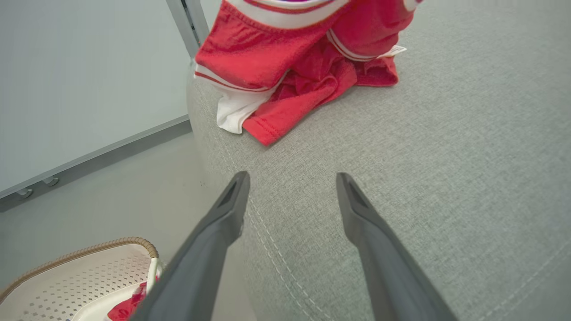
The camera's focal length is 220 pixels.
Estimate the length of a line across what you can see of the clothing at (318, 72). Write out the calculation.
Actual size ≈ 18.3 cm
Edges: (195, 72), (395, 72)
Size in the image = 395 - 195 = 200 px
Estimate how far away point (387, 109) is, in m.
0.18
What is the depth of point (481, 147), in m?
0.15
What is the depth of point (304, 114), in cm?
19.3
